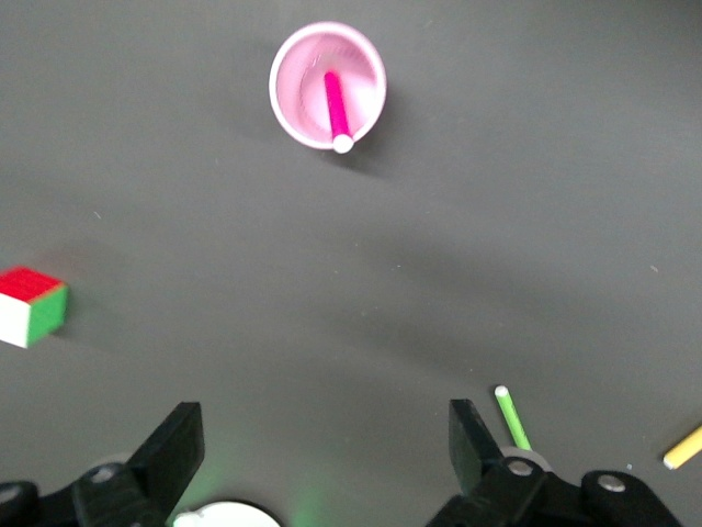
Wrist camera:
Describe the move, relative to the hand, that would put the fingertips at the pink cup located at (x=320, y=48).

1.8 cm to the left, then 22.8 cm up, then 21.0 cm forward

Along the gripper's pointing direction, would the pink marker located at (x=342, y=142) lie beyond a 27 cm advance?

no

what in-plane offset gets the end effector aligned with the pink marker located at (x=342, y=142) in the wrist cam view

0.1 cm to the right, then 14.5 cm up

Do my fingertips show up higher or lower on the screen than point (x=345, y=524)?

higher

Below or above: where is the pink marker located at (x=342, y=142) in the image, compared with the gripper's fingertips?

above

